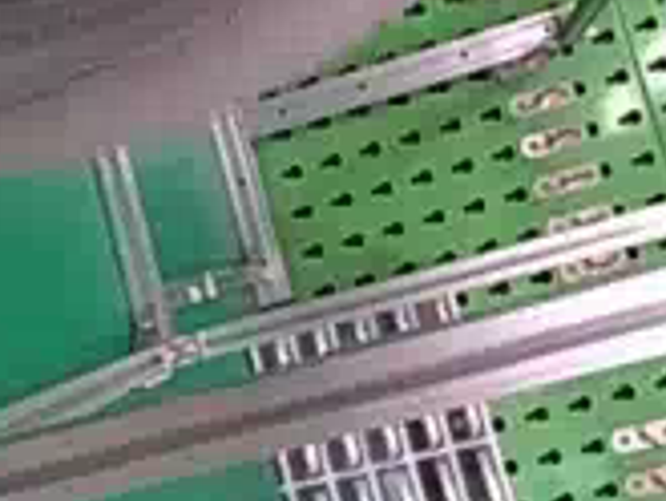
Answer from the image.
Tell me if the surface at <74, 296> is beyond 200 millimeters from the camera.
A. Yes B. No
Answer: A
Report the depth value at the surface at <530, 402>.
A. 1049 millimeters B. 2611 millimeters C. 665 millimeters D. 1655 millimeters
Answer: A
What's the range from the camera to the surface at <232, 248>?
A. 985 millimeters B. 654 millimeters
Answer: A
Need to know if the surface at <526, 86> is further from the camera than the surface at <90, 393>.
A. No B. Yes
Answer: B
